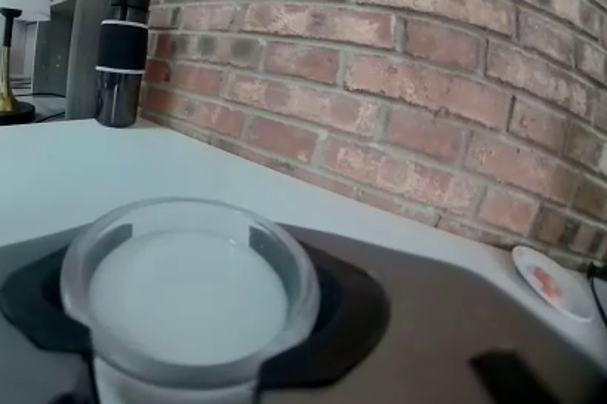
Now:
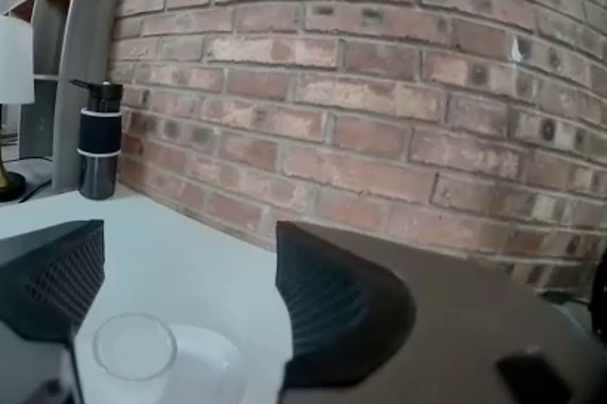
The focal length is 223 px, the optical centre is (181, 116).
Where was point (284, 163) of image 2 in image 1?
[348, 75]
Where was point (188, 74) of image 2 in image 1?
out of view
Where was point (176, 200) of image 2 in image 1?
[209, 130]
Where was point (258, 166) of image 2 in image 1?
[315, 80]
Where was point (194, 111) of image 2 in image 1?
[235, 22]
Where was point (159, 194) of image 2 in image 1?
[187, 125]
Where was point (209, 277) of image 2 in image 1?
[259, 210]
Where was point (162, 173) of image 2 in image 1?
[192, 100]
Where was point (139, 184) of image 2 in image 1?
[165, 115]
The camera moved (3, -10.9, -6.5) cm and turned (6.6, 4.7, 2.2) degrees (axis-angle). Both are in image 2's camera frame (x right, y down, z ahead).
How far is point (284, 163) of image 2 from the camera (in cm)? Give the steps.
Match in image 1: (348, 75)
Lens distortion: too large to triangulate
Depth by eye ≈ 34.4 cm
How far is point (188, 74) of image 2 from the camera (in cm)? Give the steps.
Match in image 1: out of view, so can't triangulate
Depth by eye ≈ 45.2 cm
